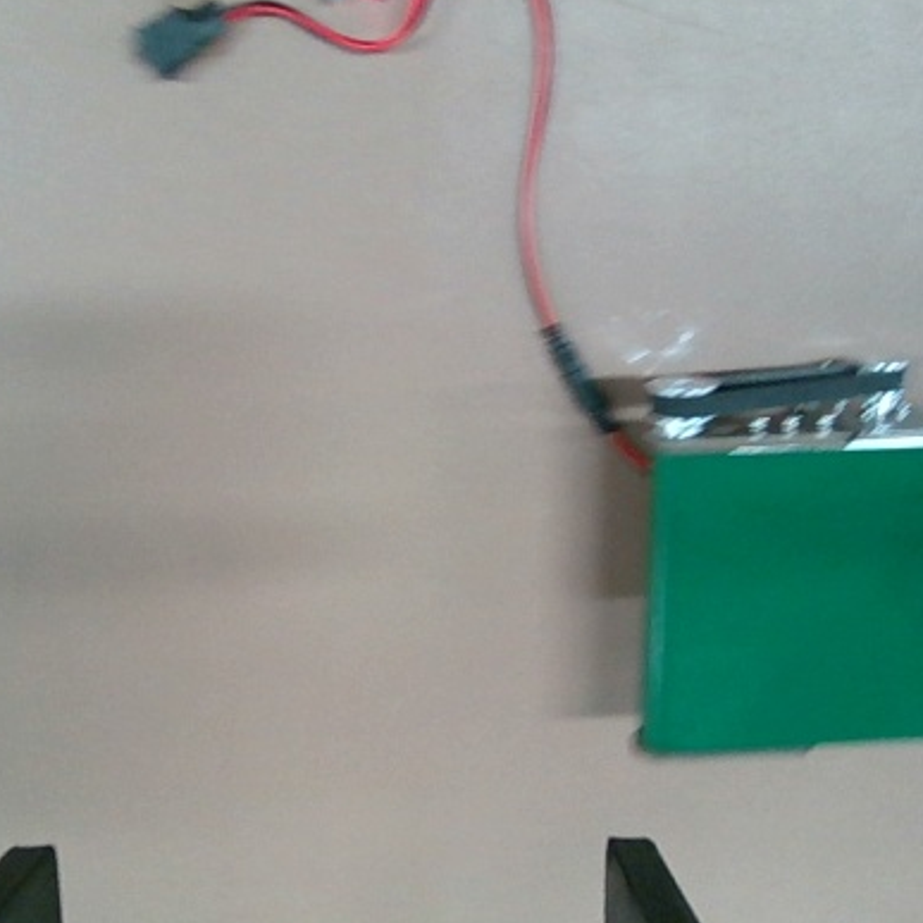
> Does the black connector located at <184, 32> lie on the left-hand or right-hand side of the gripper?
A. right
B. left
B
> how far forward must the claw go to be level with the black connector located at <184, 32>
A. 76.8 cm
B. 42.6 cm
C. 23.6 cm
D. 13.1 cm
C
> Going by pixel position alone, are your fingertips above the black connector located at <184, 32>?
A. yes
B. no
B
